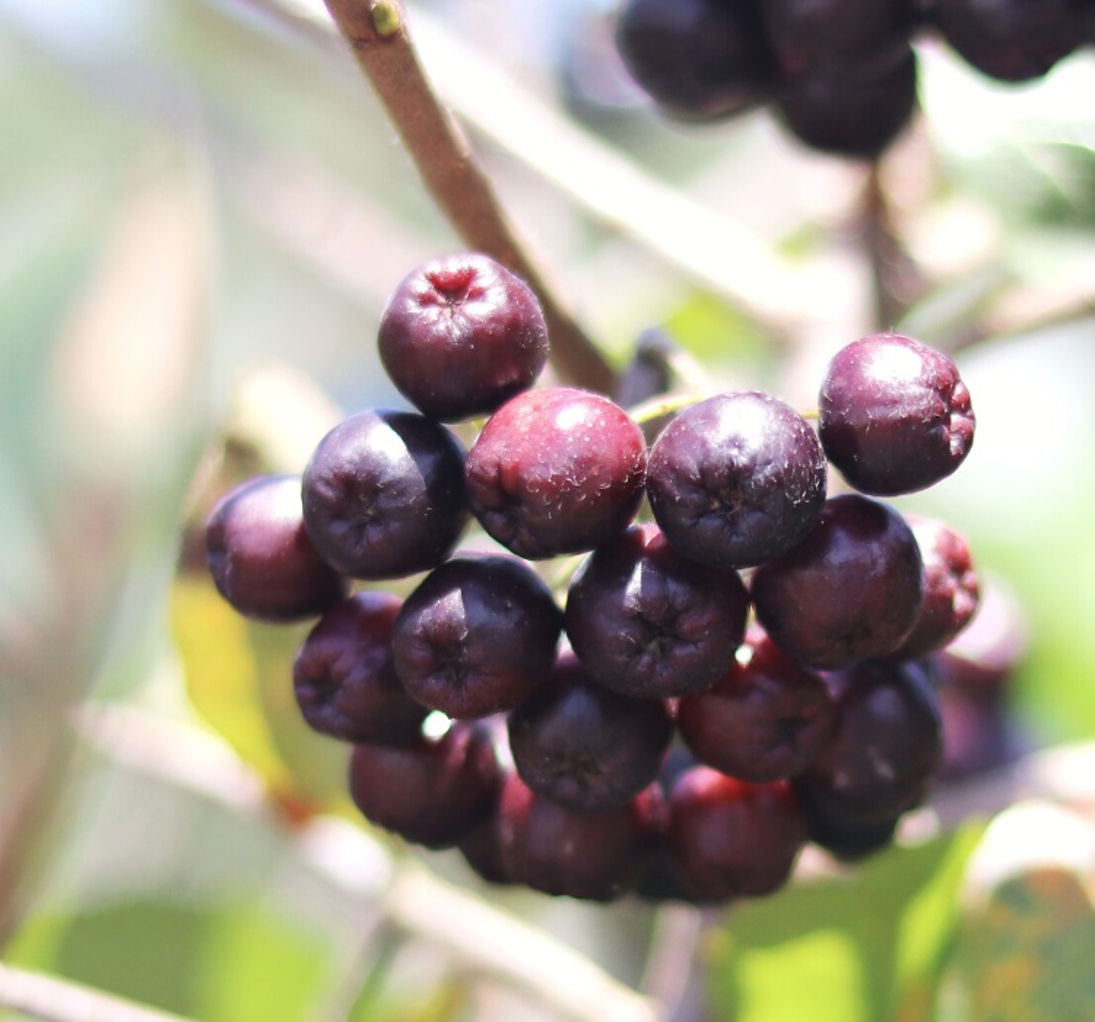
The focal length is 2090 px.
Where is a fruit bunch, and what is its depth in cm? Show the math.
Position in the image: (644, 616)
Endpoints: (206, 535), (936, 651)
Size in pixels = √((936 - 206)² + (651 - 535)²) = 739 px
Real size ≈ 3.8 cm
Distance = focal length · real size / size in pixels = 2090 · 3.8 / 739 = 10.7 cm
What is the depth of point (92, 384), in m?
0.150
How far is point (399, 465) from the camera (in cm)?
10.6
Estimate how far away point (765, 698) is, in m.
0.109
